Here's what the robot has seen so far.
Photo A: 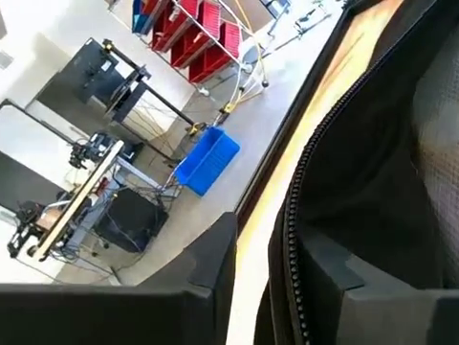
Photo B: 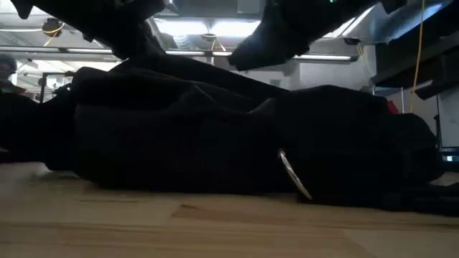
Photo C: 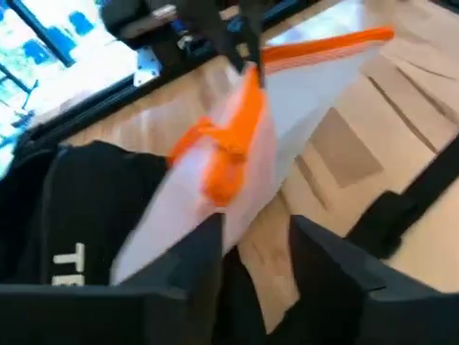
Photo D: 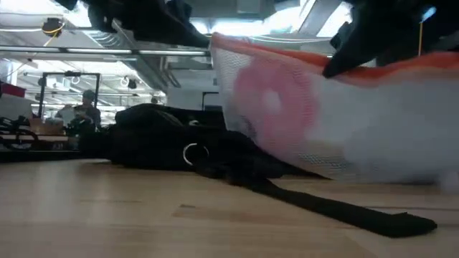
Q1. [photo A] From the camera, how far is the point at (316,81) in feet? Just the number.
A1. 1.9

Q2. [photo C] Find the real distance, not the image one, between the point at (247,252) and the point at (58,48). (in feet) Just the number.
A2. 11.3

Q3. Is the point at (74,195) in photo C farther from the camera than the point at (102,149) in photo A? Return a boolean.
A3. False

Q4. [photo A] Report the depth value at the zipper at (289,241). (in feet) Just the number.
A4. 0.3

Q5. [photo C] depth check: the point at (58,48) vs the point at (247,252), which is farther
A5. point at (58,48)

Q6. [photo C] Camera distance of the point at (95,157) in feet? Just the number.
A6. 1.1

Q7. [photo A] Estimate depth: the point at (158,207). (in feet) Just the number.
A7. 9.8

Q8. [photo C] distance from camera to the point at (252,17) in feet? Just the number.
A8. 0.8

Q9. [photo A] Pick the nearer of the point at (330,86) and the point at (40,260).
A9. point at (330,86)

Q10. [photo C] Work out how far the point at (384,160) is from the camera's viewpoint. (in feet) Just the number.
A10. 1.0

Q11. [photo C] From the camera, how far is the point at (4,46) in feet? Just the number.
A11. 9.3

